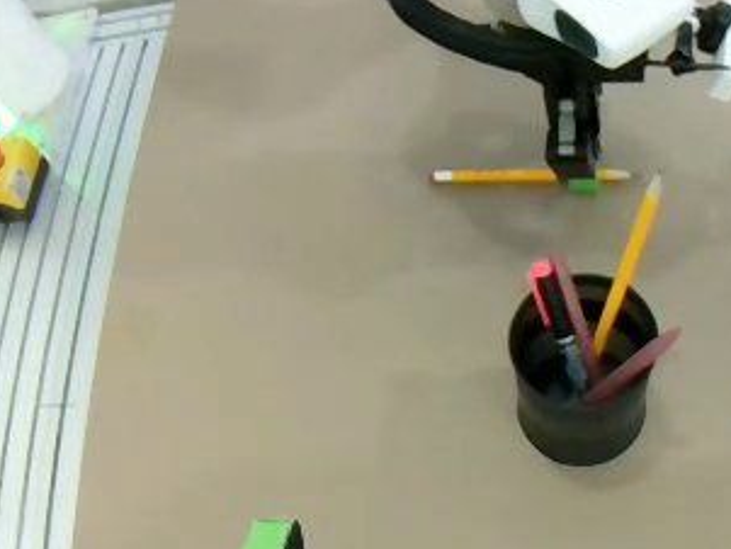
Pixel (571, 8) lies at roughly 43.8 centimetres from the camera.
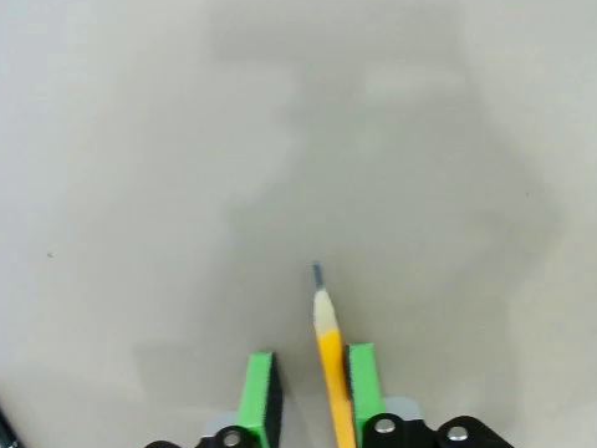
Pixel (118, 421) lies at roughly 16.7 centimetres from the camera.
